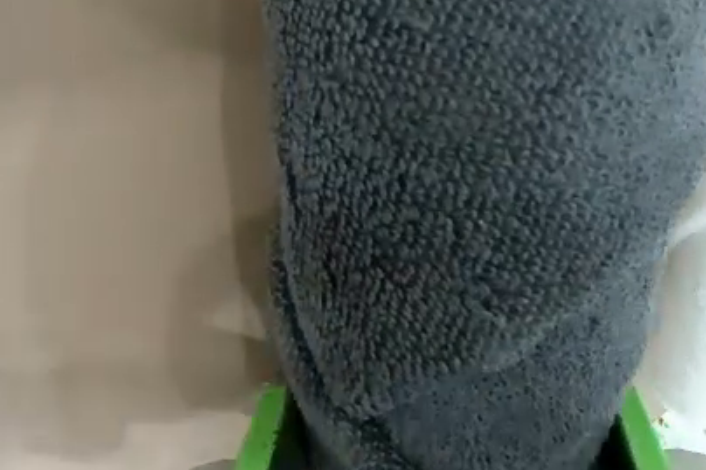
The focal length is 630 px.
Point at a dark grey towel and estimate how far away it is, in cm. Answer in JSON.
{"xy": [476, 186], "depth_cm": 8.1}
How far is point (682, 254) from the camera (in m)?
0.229
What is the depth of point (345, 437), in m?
0.106
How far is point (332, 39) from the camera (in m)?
0.076
